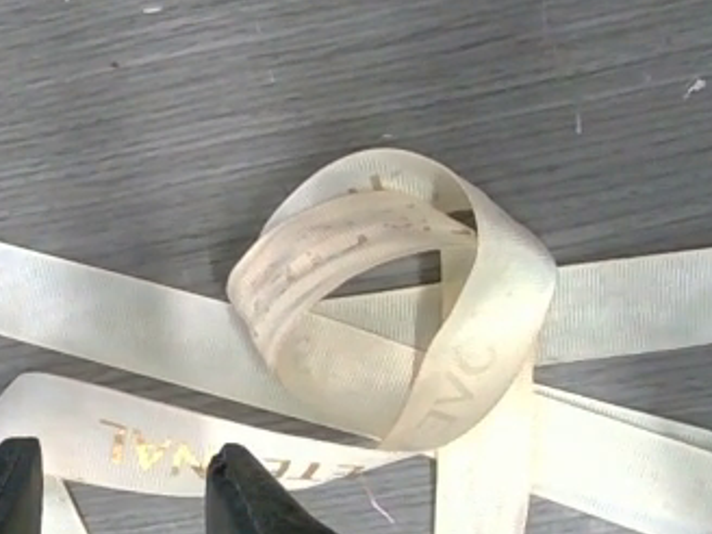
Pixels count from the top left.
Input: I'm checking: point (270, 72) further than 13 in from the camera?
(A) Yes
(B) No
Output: (B) No
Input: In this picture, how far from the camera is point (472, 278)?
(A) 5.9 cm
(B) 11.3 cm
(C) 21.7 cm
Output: (C) 21.7 cm
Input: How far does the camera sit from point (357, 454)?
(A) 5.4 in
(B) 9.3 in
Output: (B) 9.3 in
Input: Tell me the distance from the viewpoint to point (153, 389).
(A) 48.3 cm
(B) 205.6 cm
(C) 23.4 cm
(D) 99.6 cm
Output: (C) 23.4 cm
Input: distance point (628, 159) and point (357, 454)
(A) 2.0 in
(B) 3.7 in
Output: (B) 3.7 in
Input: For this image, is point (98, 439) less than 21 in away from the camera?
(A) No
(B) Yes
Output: (B) Yes
